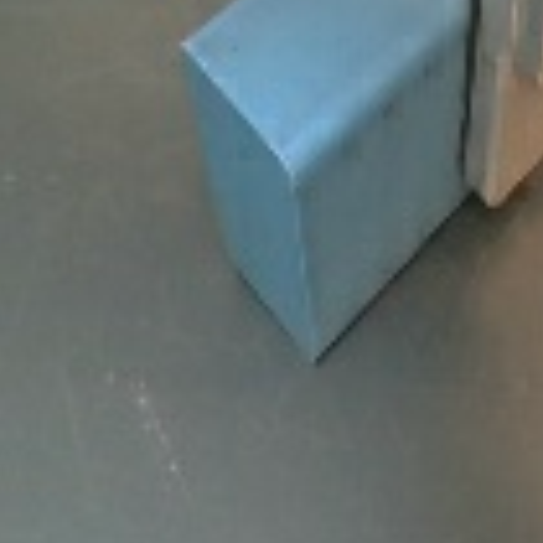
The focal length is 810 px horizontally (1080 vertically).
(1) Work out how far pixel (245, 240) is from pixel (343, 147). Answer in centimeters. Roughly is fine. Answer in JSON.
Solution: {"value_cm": 3}
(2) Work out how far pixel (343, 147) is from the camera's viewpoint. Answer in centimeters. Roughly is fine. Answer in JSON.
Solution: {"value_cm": 12}
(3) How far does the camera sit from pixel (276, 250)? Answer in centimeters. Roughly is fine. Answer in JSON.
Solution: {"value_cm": 14}
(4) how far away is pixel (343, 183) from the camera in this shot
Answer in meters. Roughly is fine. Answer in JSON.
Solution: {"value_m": 0.13}
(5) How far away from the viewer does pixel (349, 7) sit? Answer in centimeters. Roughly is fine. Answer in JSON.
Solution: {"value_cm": 13}
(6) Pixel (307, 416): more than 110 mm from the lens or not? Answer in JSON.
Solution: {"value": true}
